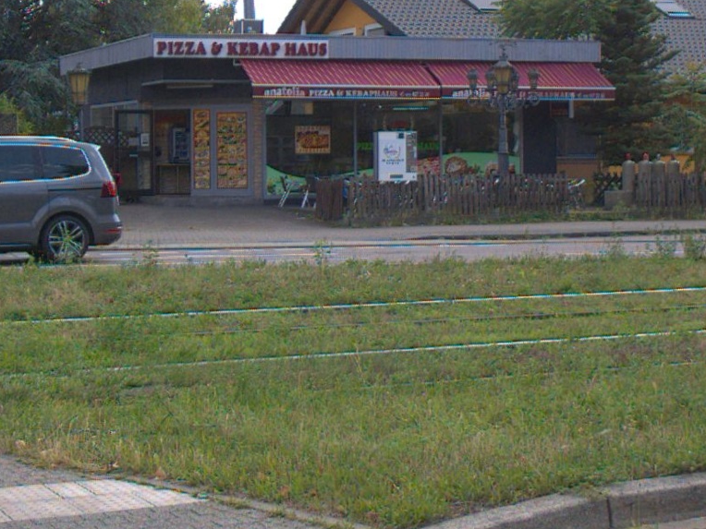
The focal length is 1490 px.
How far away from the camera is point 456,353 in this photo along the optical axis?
10654 millimetres

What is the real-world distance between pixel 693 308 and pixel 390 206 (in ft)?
60.6

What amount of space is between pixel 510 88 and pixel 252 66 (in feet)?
21.0

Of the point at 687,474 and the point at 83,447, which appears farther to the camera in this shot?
the point at 83,447

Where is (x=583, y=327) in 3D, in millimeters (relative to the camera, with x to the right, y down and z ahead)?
(1891, 486, 12513)

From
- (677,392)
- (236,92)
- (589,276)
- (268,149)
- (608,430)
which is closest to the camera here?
(608,430)

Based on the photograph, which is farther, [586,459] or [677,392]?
[677,392]

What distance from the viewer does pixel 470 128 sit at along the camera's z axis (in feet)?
141

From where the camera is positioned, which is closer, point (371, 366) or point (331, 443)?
point (331, 443)

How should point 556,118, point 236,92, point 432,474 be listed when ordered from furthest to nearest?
point 556,118 → point 236,92 → point 432,474

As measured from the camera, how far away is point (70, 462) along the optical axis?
6936mm

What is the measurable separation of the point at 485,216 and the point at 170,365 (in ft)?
77.8

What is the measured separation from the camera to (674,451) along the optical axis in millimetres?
6688

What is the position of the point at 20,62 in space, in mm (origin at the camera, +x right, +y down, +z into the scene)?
(-12857, -7441, 56772)

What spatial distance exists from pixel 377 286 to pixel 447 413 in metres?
7.37

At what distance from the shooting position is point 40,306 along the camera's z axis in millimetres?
13626

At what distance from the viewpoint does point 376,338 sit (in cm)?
1190

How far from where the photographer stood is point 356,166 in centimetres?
3758

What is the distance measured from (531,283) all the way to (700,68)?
3009cm

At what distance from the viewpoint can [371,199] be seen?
32288 millimetres

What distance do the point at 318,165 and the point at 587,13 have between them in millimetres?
7815

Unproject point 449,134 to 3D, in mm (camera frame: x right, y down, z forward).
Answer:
(3012, -3873, 46754)

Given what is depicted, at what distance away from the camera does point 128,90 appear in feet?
126
